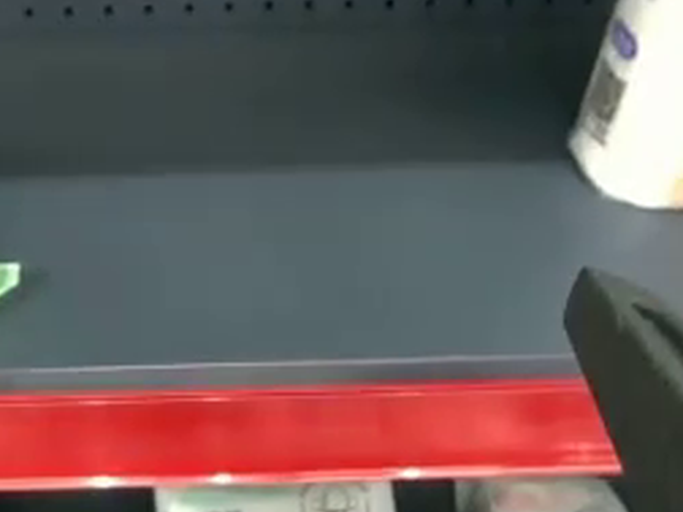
Operator: Could you estimate how much farther the surface at (326, 60) is from the camera than the surface at (23, 413)? A rough figure will do.
Robot: 0.22 metres
Operator: How far is the surface at (410, 109) from me, looking through this camera? A rough figure will do.
Robot: 0.51 metres
Operator: Which has the larger distance to the camera, the surface at (71, 329) or the surface at (386, 123)?
Robot: the surface at (386, 123)
Operator: How long would a straight line from the surface at (386, 123) to the surface at (478, 215) be? A rough figure will do.
Robot: 0.09 metres
Operator: From this vantage point, how far off is the surface at (123, 280)? A rough figure will do.
Robot: 0.38 metres
